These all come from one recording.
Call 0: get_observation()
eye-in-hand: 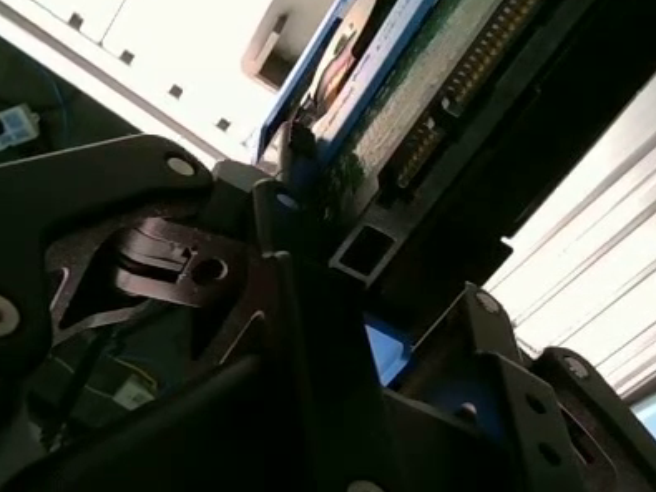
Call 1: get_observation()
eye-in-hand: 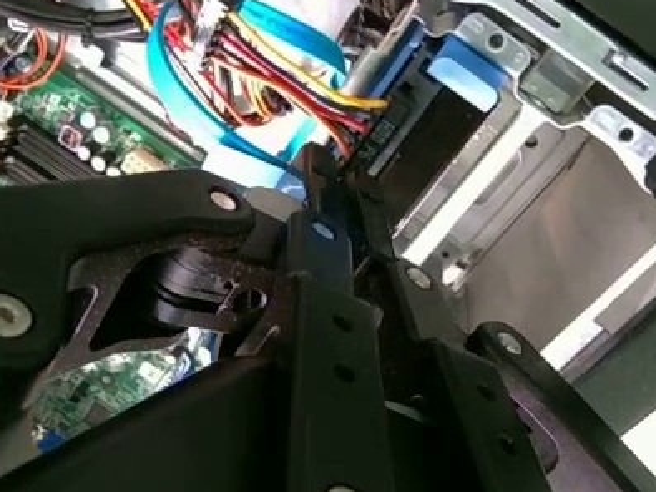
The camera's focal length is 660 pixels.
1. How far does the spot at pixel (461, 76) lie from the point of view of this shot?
14.8 cm
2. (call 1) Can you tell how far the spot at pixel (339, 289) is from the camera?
10.7 cm
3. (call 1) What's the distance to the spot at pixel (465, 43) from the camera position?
14.9 cm
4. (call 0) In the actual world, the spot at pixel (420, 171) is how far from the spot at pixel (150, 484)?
7.4 cm
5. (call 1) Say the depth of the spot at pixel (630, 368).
15.8 cm
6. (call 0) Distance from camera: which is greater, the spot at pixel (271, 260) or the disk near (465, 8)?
the disk near (465, 8)
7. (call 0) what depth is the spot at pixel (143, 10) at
42.1 cm
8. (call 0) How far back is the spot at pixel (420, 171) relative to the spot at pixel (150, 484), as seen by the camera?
5.4 cm
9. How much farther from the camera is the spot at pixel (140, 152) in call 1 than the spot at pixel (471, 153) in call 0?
20.6 cm
